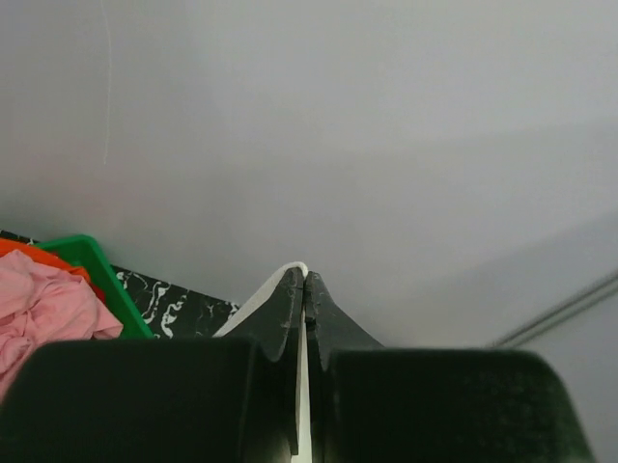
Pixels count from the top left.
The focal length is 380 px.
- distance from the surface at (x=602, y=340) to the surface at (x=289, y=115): 79cm
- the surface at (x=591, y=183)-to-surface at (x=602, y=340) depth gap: 16cm
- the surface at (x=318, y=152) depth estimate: 55cm
